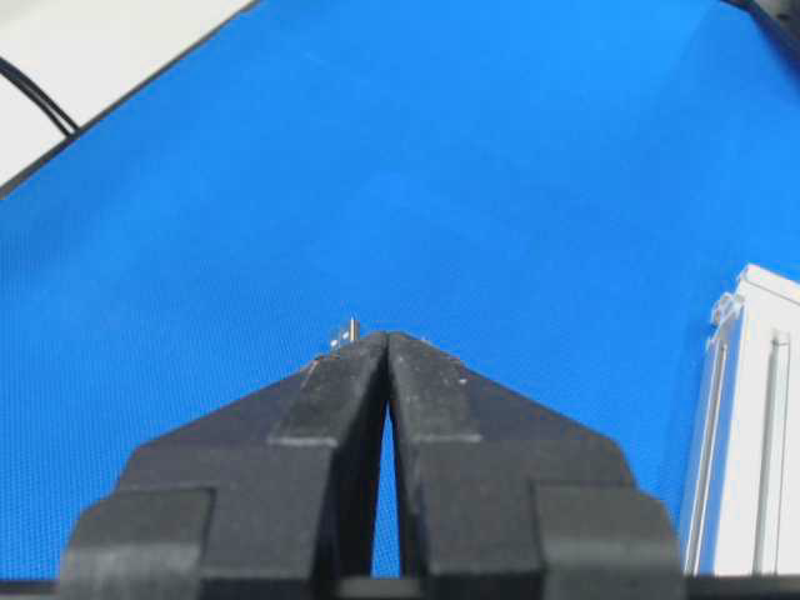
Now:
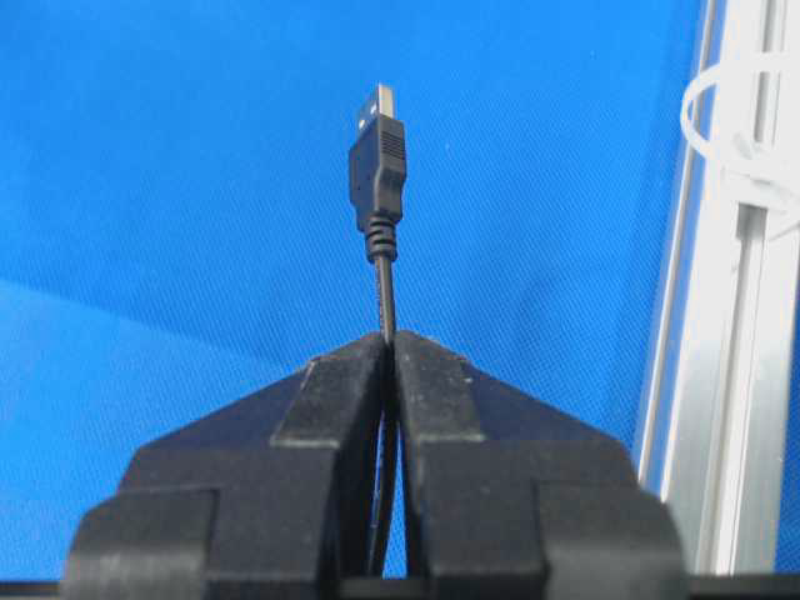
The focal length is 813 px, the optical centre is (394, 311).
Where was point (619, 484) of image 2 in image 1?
on the gripper
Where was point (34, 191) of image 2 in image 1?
out of view
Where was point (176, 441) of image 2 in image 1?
on the gripper
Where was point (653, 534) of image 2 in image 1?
on the gripper
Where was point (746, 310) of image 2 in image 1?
out of view
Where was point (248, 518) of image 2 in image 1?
on the gripper
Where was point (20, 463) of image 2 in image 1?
out of view
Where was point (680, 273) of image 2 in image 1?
out of view
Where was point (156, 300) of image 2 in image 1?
out of view
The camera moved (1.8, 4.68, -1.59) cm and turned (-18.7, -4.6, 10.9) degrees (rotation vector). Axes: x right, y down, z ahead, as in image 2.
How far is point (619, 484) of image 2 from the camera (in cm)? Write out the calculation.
In image 1: it moves with the camera, so can't triangulate
Estimated depth: about 8.2 cm
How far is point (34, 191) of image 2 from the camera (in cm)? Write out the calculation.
In image 1: out of view, so can't triangulate
Estimated depth: about 25.2 cm
